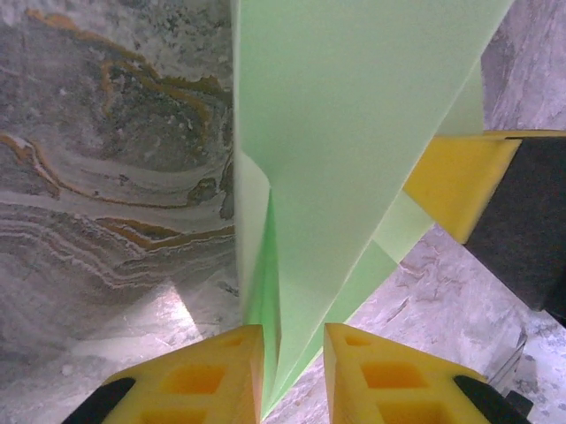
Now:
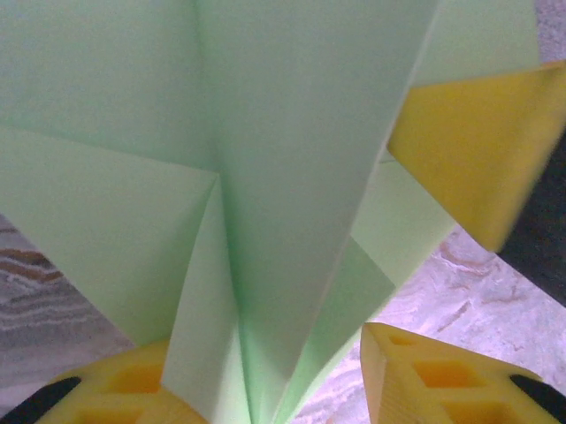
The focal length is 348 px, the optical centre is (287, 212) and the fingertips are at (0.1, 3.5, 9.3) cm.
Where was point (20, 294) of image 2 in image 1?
[131, 258]
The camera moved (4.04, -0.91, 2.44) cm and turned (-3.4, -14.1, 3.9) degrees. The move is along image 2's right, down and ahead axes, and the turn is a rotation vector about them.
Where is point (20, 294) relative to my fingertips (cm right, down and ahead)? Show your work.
Same point in image 1: (131, 258)
Lens distortion: small
Without the rotation = (131, 258) rotated by (3.4, 14.1, -3.9) degrees = (228, 241)
Disparity in x = 228 − 20 = 208 px
Pixels from centre = 228 − 287 = -59 px
Depth = (focal length × move right − pixels from centre × move ahead) / disparity = (348 × 4.04 − (-59) × 2.44) / 208 = (1405.92 − (-143.96)) / 208 = 1549.88 / 208 = 7.5 cm
Right of the camera = (x − centre x) × depth / focal length = (20 − 287) × 7.5 / 348 = -5.8 cm
Down from the camera = (y − centre y) × depth / focal length = (294 − 212) × 7.5 / 348 = 1.8 cm
From the fingertips = (right, down, depth) − fingertips = (-5.8, 1.8, 7.5) − (0.1, 3.5, 9.3) = (-5.9, -1.7, -1.8) cm
Between the fingers? no
